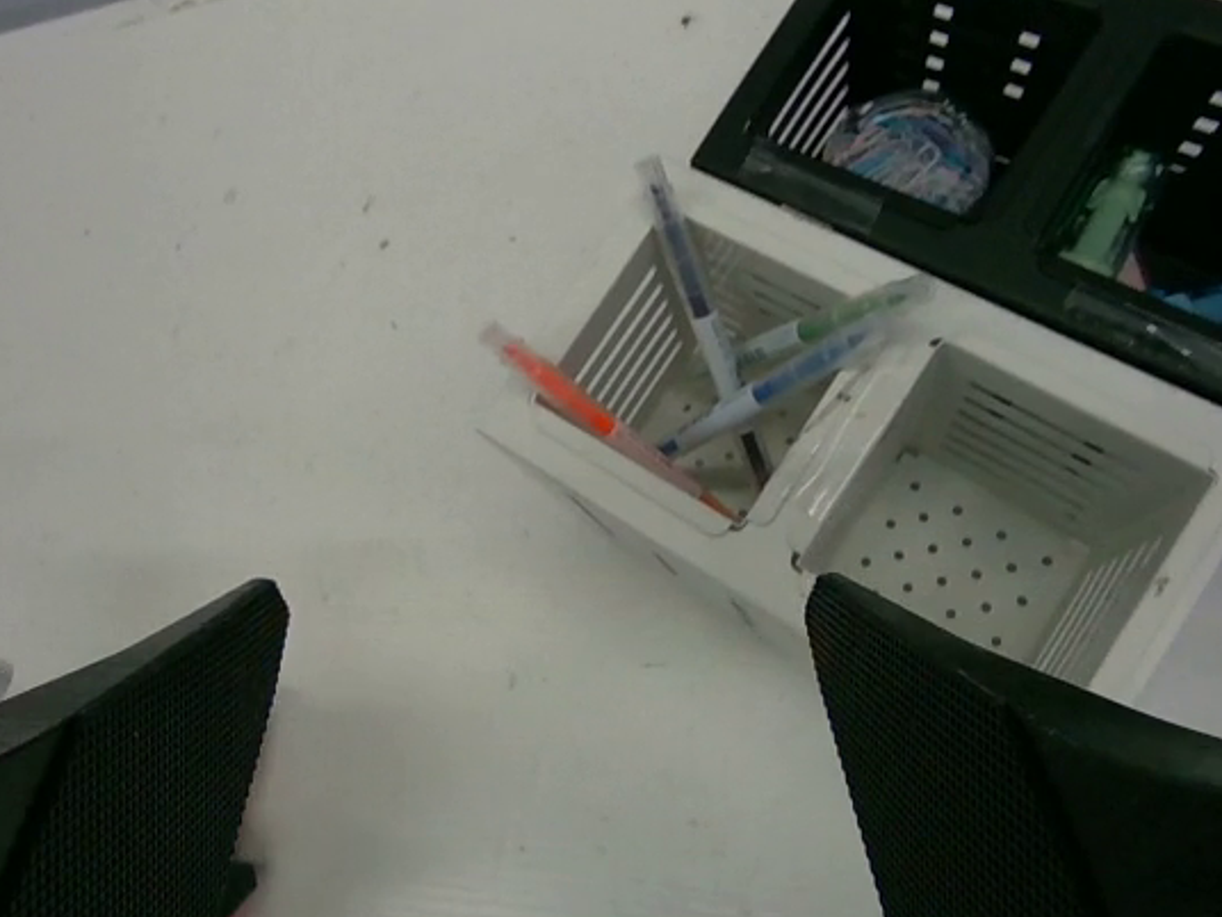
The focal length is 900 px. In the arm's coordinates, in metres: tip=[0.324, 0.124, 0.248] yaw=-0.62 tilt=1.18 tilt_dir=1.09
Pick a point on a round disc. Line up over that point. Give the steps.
Round disc: pixel (906, 147)
Where the gripper would land: (729, 667)
Error right in the image ≈ 0.083 m
Error up in the image ≈ 0.178 m
Image right, in the arm's axes = (cos(yaw), sin(yaw)) = (cos(-0.62), sin(-0.62)) = (0.814, -0.581)
Image up, in the arm's axes = (-sin(yaw), cos(yaw)) = (0.581, 0.814)
Move = error right · image right + error up · image up = 0.083 · (0.814, -0.581) + 0.178 · (0.581, 0.814) = (0.171, 0.097) m
New position = tip + move = (0.324, 0.124) + (0.171, 0.097) = (0.495, 0.221) m
Distance to move = √(0.171² + 0.097²) = 0.197 m
Lined up already (within 0.02 m)? 0.197 ≥ 0.02, so no
